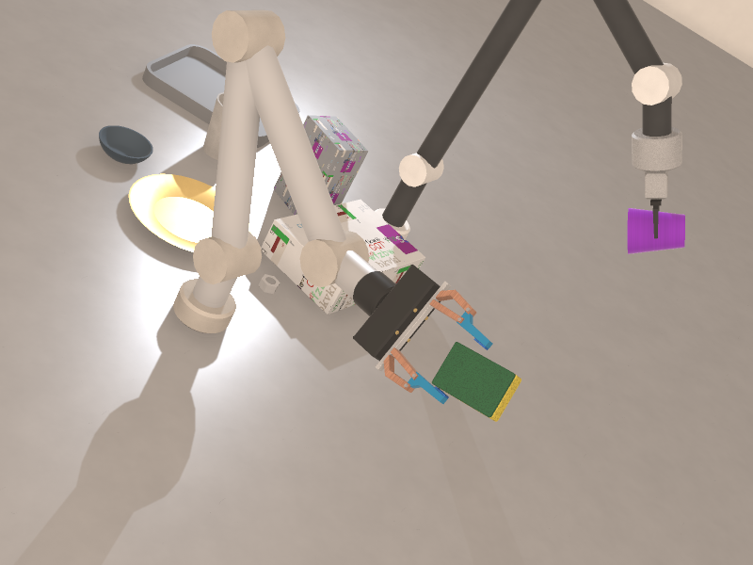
What depth does the camera see pixel (x=247, y=169) at? Roughly is fine. Pixel (x=247, y=169) has a depth from the camera of 4 feet.
What depth does the camera see the nut at (x=268, y=283) at? Roughly is fine. The nut at (x=268, y=283) has a depth from the camera of 5 feet.
What depth does the camera see pixel (x=487, y=65) at? Roughly is fine. Pixel (x=487, y=65) has a depth from the camera of 5 feet.
